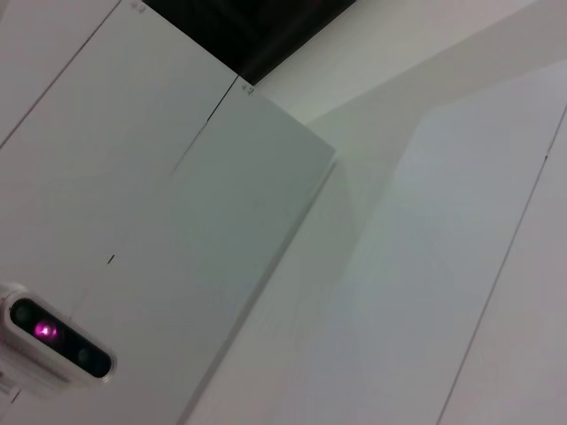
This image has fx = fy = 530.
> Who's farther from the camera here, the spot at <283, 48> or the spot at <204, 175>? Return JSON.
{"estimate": "spot at <283, 48>"}
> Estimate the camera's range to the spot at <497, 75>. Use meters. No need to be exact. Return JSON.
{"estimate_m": 1.1}
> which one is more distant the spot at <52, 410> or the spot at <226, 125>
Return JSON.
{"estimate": "spot at <226, 125>"}
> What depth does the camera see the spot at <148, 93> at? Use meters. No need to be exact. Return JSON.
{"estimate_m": 1.4}
